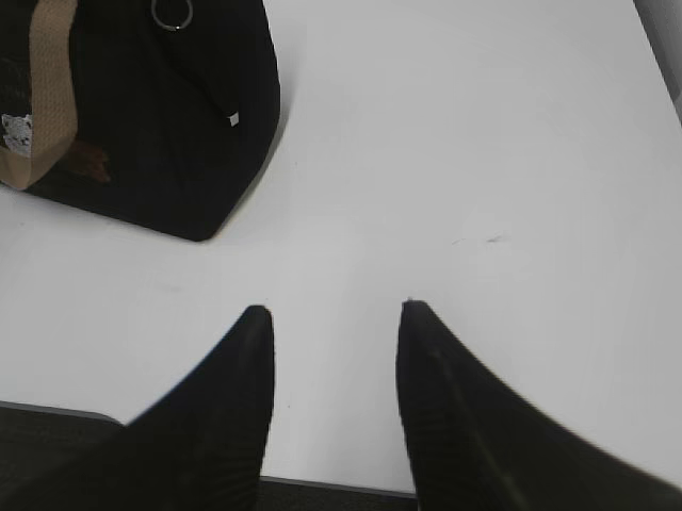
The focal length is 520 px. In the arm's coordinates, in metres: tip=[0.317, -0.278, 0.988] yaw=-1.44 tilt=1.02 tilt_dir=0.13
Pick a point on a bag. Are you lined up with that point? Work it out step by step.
Bag: at (161, 116)
Where the gripper would land if lowered vertically: (334, 492)
Gap right in the image ≈ -0.103 m
Gap up in the image ≈ 0.192 m
Image right, in the arm's axes = (cos(yaw), sin(yaw)) = (cos(-1.44), sin(-1.44)) = (0.130, -0.991)
Image up, in the arm's axes = (-sin(yaw), cos(yaw)) = (0.991, 0.130)
Move = gap right × image right + gap up × image up = -0.103 × (0.130, -0.991) + 0.192 × (0.991, 0.130) = (0.177, 0.127) m
Goal = tip + move = (0.317, -0.278) + (0.177, 0.127) = (0.494, -0.151) m
Length of the move = √(0.177² + 0.127²) = 0.218 m
Lined up (within 0.02 m)? 0.218 ≥ 0.02, so no
